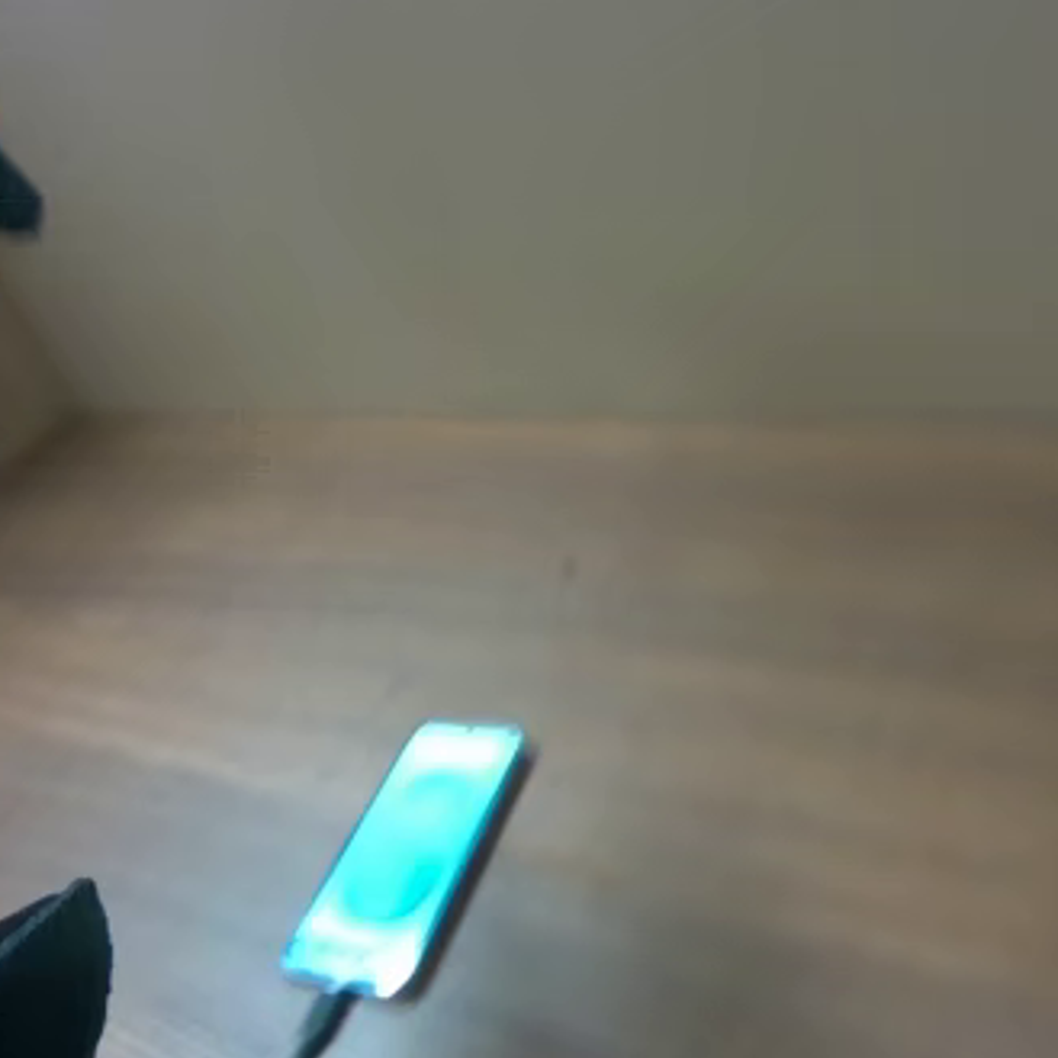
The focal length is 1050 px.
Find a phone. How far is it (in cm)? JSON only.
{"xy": [368, 943], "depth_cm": 46.6}
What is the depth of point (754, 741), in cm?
51.7
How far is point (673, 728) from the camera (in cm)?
53.5
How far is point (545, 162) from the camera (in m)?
0.679
